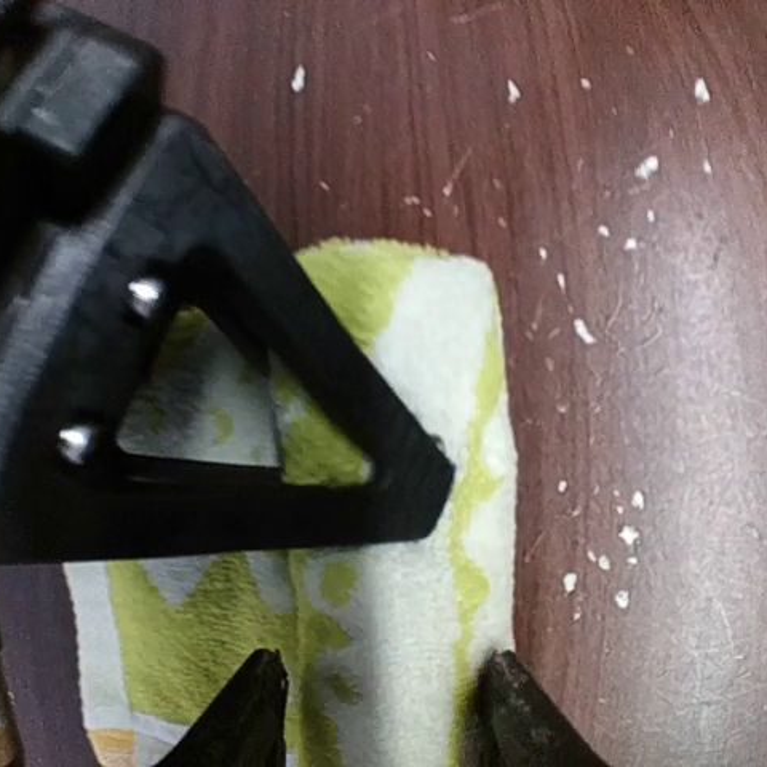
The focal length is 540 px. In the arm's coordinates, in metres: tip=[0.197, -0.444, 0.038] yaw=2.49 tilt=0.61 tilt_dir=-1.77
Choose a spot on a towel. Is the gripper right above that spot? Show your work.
Towel: at (385, 630)
Spot straight below the gripper: (381, 678)
Offset right in the image ≈ 0.001 m
Offset up in the image ≈ 0.011 m
Image right, in the arm's axes = (cos(yaw), sin(yaw)) = (cos(2.49), sin(2.49)) = (-0.795, 0.606)
Image up, in the arm's axes = (-sin(yaw), cos(yaw)) = (-0.606, -0.795)
Move = offset right × image right + offset up × image up = 0.001 × (-0.795, 0.606) + 0.011 × (-0.606, -0.795) = (-0.007, -0.008) m
New position = tip + move = (0.197, -0.444) + (-0.007, -0.008) = (0.190, -0.452) m
Length of the move = √((-0.007)² + (-0.008)²) = 0.011 m
Lined up (within 0.02 m)? 0.011 < 0.02, so yes
